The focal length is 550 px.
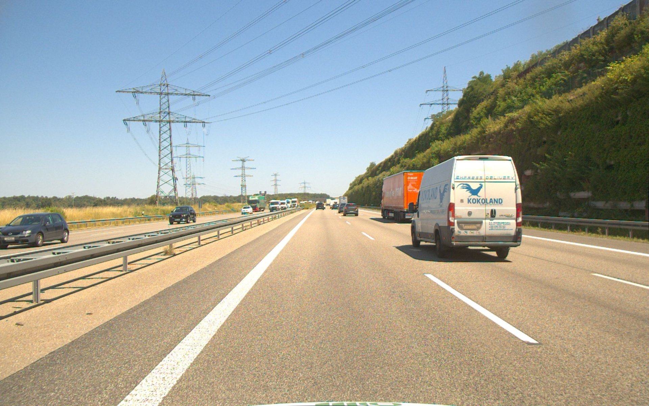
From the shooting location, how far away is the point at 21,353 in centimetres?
571

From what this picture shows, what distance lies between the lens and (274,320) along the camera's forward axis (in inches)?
285

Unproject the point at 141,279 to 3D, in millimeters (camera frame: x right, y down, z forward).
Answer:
(-3859, 1560, 11201)

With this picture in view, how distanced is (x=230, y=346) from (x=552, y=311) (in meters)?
4.72

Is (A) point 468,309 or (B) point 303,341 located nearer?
(B) point 303,341

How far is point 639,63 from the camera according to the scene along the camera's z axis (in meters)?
28.8

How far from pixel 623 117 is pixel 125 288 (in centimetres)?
3009

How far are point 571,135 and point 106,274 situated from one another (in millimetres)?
33705

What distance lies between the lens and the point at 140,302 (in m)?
8.46

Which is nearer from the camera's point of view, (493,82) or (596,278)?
(596,278)

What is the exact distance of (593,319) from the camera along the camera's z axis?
7324 millimetres

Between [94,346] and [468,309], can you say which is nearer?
[94,346]

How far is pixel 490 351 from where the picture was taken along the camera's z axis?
576cm

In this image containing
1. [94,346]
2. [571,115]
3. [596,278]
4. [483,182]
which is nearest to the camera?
[94,346]

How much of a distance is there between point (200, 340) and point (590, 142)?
34.0 m

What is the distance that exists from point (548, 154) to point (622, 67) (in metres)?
9.65

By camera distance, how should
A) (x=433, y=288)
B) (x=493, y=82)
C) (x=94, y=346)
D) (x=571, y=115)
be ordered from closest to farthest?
(x=94, y=346), (x=433, y=288), (x=571, y=115), (x=493, y=82)

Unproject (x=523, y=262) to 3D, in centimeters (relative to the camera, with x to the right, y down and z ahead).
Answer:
(512, 158, 1439)

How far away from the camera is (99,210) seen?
6709 cm

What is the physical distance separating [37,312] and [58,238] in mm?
20143

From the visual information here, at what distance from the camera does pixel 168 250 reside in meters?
16.5

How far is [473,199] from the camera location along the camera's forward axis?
43.6ft

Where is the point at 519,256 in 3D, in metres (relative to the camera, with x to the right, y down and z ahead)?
(5.05, 1.44, 14.56)
